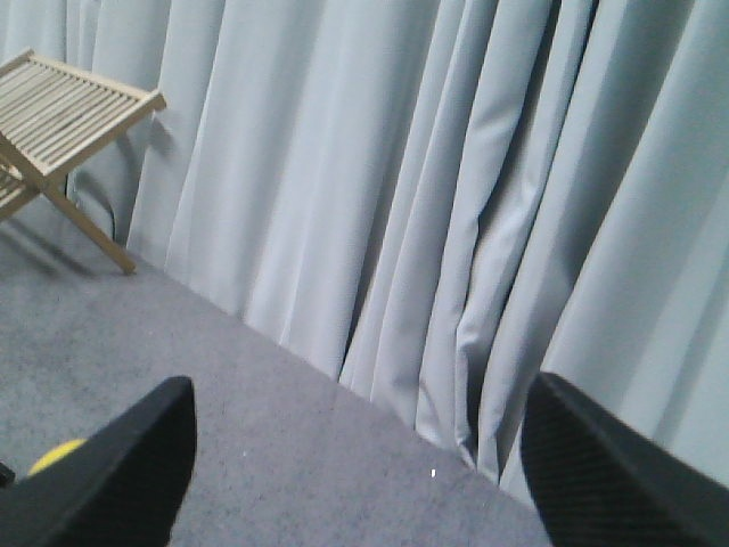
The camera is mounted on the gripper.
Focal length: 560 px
### For this photo, is the spot at pixel (57, 78) or the spot at pixel (572, 496) closer to the camera?
The spot at pixel (572, 496)

### Does the camera see the spot at pixel (704, 156) from a shorter distance than the spot at pixel (512, 383)? Answer yes or no.
Yes

### Depth reading at the spot at pixel (287, 345)?
77.9 cm

### What's nearer the camera in this picture, the spot at pixel (318, 320) or the spot at pixel (152, 286)?
The spot at pixel (318, 320)

### What distance separates the spot at pixel (152, 286) from the spot at pixel (57, 78)?
43.3 cm

### Judging from the image, how far is the spot at pixel (572, 496) from the spot at pixel (704, 156)?
49.4 cm

